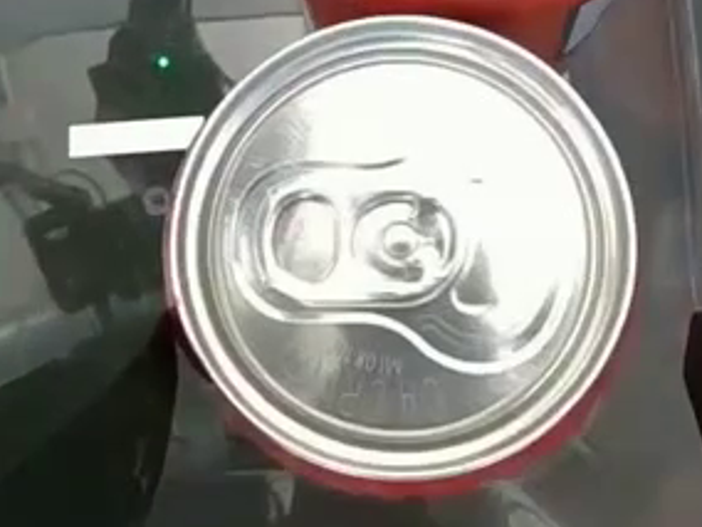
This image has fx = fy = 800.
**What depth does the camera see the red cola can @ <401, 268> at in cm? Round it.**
The camera is 9 cm from the red cola can @ <401, 268>.

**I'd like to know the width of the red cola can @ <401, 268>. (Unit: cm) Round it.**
It measures about 6 cm.

